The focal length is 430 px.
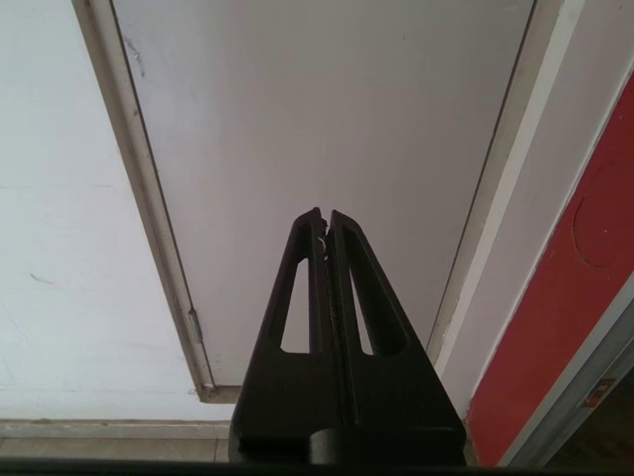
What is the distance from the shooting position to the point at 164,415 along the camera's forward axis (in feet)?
3.68

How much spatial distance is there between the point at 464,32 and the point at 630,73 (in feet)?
0.68

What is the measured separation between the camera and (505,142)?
652 mm

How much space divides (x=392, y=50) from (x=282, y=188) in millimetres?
256

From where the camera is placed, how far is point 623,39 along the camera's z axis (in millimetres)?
530

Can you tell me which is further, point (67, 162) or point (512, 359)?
point (512, 359)

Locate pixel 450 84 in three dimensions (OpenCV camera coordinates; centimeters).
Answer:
(17.7, -20.6, 59.2)

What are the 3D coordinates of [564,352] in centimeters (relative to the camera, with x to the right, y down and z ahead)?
(38.1, 17.8, 69.0)

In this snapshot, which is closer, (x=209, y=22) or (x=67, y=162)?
(x=209, y=22)

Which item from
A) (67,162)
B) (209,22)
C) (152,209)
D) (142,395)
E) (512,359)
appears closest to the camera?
(209,22)

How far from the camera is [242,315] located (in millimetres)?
898

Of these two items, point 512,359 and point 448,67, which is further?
point 512,359

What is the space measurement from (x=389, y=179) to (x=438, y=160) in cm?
7.7

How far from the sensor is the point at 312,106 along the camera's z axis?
0.60 m

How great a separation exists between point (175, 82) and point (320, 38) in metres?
0.20

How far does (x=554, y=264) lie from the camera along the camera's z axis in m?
0.71

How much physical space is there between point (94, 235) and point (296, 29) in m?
0.46

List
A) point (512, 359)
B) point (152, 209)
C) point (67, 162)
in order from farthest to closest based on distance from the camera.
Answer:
1. point (512, 359)
2. point (152, 209)
3. point (67, 162)

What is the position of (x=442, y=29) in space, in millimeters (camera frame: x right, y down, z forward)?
(153, -258, 546)

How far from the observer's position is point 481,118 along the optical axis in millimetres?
627

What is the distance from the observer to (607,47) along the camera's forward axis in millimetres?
535

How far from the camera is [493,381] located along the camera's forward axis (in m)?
0.94

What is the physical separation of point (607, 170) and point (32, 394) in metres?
1.30
